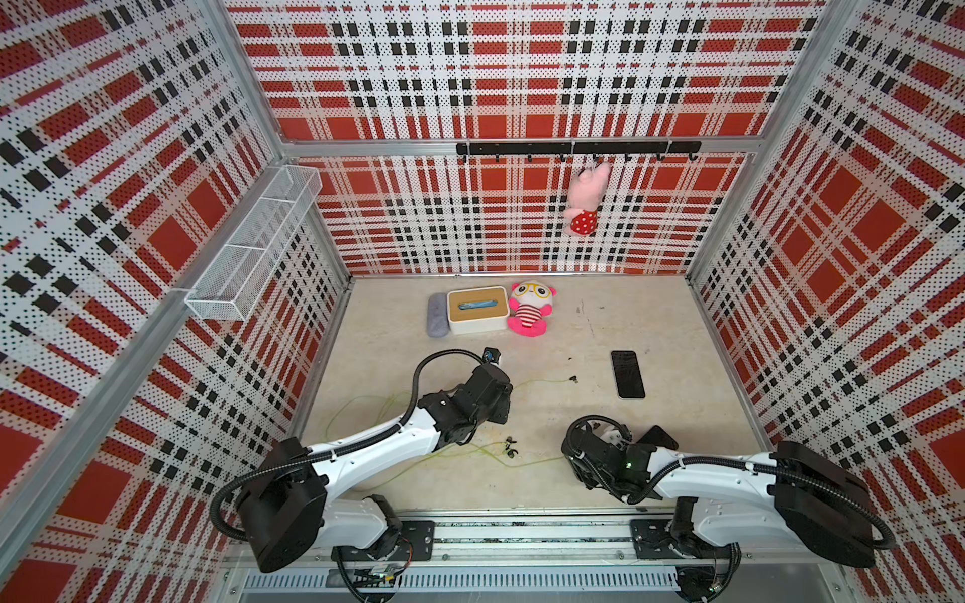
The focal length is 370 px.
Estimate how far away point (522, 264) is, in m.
1.28
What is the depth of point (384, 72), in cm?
79.9
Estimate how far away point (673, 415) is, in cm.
92.5
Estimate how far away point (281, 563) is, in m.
0.43
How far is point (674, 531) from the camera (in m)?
0.66
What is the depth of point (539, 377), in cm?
99.0
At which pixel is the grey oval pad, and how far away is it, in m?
(438, 325), 1.068 m
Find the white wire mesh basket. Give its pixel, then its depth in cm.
(229, 291), 69.3 cm
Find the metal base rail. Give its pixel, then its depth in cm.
(435, 553), 73.8 cm
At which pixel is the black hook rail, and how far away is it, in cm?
(494, 149), 90.1 cm
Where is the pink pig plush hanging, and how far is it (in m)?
(587, 187), 0.927 m
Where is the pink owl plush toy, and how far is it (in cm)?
(532, 301), 108.1 cm
